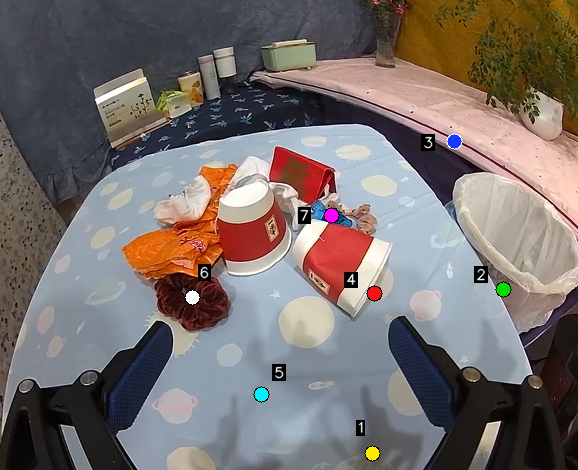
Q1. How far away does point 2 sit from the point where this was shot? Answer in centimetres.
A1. 24.7 cm

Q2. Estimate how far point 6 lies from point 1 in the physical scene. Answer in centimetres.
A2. 22.2 cm

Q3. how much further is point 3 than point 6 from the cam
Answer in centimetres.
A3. 18.7 cm

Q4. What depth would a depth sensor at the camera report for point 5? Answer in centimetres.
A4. 19.2 cm

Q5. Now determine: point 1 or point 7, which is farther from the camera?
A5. Point 7

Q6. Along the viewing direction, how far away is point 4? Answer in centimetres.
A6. 25.2 cm

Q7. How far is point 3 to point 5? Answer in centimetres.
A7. 54.4 cm

